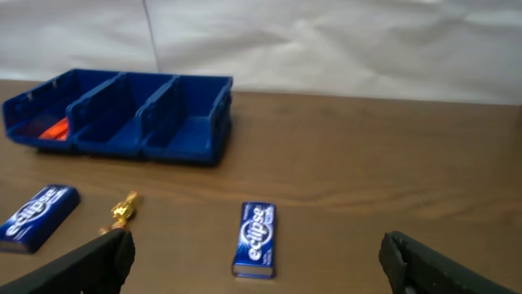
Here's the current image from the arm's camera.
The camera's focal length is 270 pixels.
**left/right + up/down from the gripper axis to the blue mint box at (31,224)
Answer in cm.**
23.4 cm to the left, then 12.1 cm down.

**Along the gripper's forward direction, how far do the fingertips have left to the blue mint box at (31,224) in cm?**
12.2 cm.

